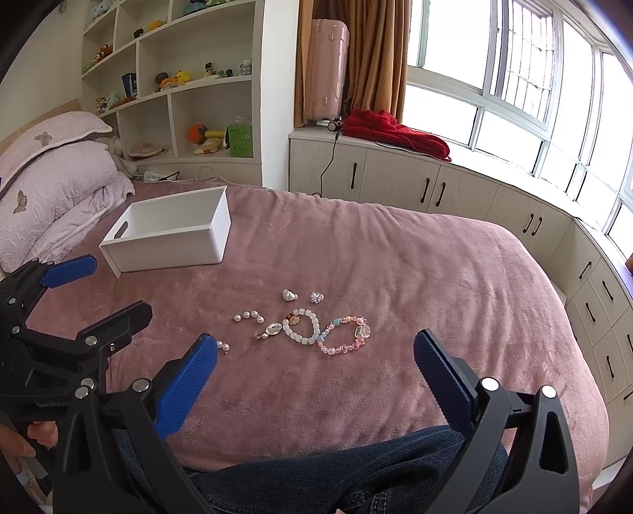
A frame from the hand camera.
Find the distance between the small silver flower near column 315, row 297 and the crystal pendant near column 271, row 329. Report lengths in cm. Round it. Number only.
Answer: 10
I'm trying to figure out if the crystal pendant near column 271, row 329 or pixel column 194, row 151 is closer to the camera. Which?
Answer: crystal pendant near column 271, row 329
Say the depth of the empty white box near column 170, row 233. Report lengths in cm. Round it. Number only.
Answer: 40
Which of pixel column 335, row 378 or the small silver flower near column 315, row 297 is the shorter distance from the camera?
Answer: pixel column 335, row 378
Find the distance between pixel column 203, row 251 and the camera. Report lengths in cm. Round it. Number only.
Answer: 45
